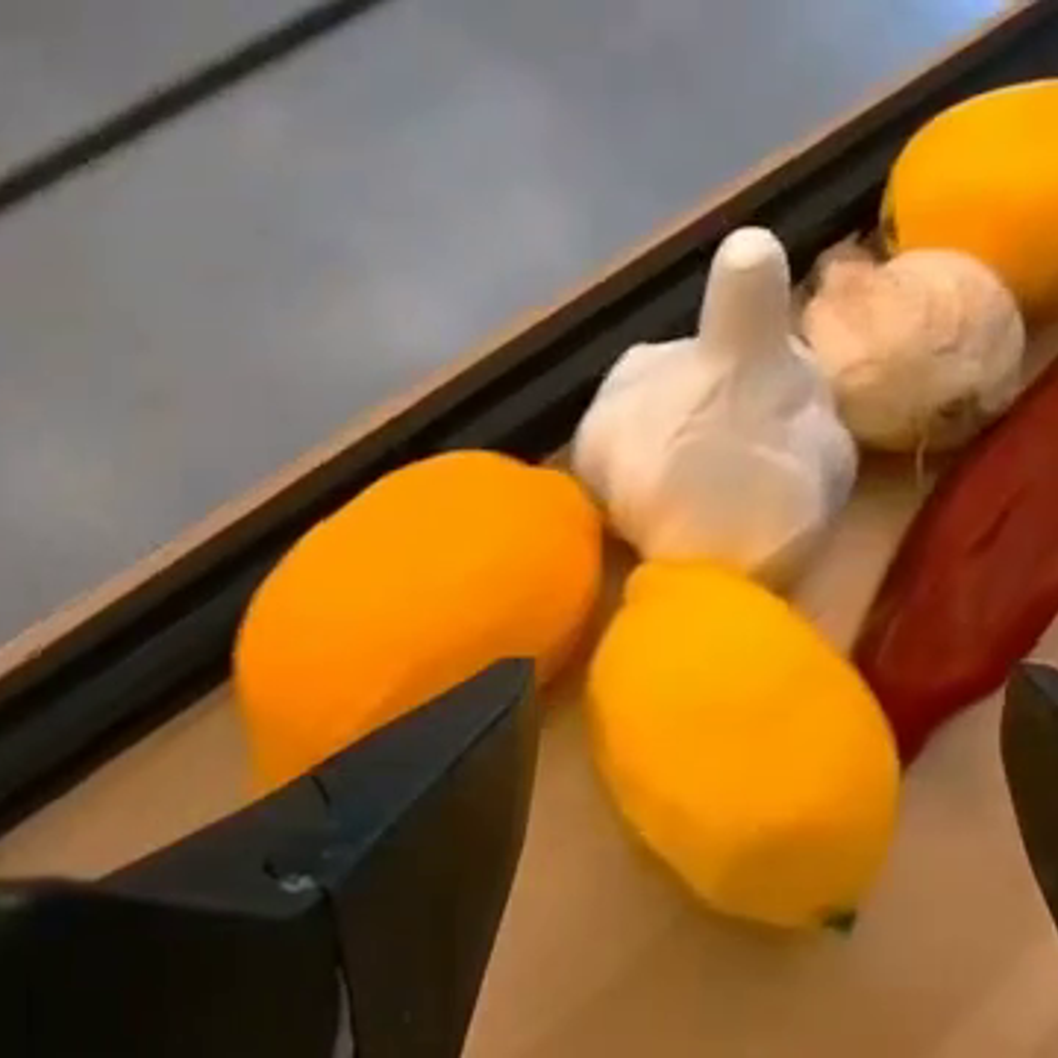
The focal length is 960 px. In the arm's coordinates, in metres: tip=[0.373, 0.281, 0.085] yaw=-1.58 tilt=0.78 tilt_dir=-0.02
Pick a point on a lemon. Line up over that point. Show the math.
Lemon: at (739, 745)
Going straight down, the gripper lands at: (723, 780)
Offset right in the image ≈ 0.003 m
Offset up in the image ≈ 0.006 m
Image right, in the arm's axes = (cos(yaw), sin(yaw)) = (cos(-1.58), sin(-1.58)) = (-0.009, -1.000)
Image up, in the arm's axes = (-sin(yaw), cos(yaw)) = (1.000, -0.009)
Move = offset right × image right + offset up × image up = 0.003 × (-0.009, -1.000) + 0.006 × (1.000, -0.009) = (0.006, -0.003) m
New position = tip + move = (0.373, 0.281) + (0.006, -0.003) = (0.379, 0.278) m
Distance to move = √(0.006² + (-0.003)²) = 0.007 m
Lined up before moving (within 0.02 m)? 0.007 < 0.02, so yes
